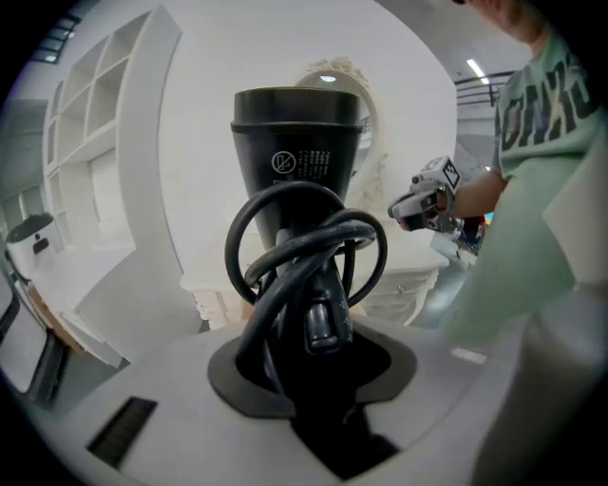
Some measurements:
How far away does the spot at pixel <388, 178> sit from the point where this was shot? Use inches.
Approximately 26.3 inches.
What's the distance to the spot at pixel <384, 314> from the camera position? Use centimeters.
Around 53.4 centimeters.
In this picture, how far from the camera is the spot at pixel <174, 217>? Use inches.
The camera is 23.8 inches from the spot at pixel <174, 217>.
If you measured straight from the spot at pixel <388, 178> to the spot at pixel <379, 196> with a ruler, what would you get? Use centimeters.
Roughly 11.0 centimeters in a straight line.
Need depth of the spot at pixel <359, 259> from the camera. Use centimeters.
The camera is 46.4 centimeters from the spot at pixel <359, 259>.
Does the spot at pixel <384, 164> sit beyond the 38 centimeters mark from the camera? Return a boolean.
true
